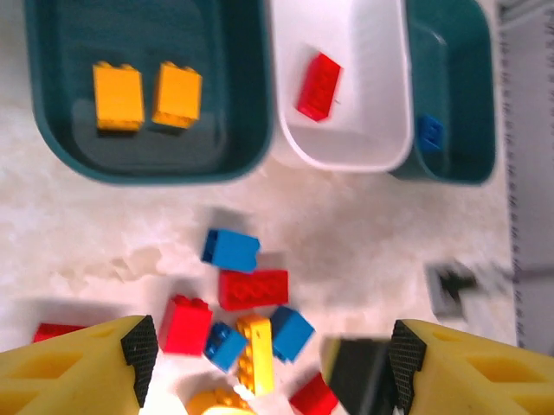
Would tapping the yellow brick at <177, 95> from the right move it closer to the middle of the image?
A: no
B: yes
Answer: A
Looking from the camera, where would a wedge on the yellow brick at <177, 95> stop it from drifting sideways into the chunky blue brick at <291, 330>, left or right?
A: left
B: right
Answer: B
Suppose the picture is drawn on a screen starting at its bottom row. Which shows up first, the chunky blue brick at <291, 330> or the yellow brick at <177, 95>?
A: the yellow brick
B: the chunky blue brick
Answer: B
